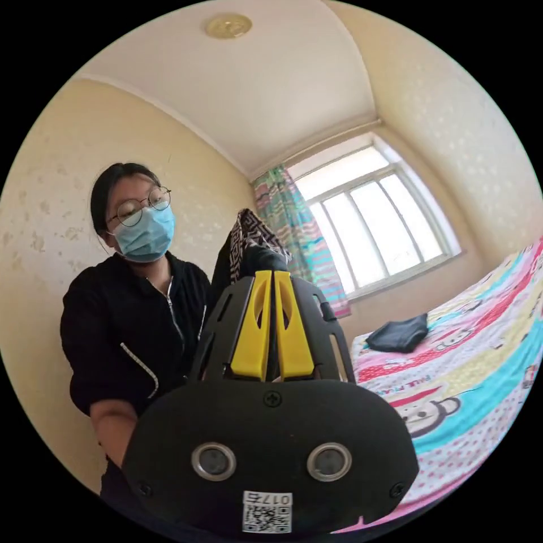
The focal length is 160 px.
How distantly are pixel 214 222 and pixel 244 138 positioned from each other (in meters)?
1.542

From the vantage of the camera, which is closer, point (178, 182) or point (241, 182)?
point (178, 182)

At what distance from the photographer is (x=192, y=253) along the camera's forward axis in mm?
1032

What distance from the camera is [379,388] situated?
0.356 meters

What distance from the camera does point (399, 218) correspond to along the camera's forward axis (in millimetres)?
1542

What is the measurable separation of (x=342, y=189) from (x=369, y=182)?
0.420 m

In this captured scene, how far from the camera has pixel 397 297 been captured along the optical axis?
4.312ft

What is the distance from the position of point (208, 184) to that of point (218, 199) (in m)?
0.204

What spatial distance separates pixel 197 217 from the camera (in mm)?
1168

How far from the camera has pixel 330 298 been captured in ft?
5.144

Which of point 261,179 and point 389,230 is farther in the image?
point 261,179

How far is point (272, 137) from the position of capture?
180.6cm

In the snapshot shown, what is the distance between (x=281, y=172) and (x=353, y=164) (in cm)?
113.8

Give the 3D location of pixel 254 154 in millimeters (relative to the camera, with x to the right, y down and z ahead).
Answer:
(-268, -1912, 2047)

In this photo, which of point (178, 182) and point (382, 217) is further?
point (382, 217)

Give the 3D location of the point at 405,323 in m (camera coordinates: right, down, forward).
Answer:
(0.807, 0.280, 0.734)

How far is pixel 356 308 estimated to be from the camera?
4.996 ft

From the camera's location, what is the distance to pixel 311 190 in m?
2.180

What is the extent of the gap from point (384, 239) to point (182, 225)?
2.115 metres

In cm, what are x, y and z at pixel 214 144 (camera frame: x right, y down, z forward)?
(-80.5, -185.6, 167.9)

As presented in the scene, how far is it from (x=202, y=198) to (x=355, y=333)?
202.3 cm
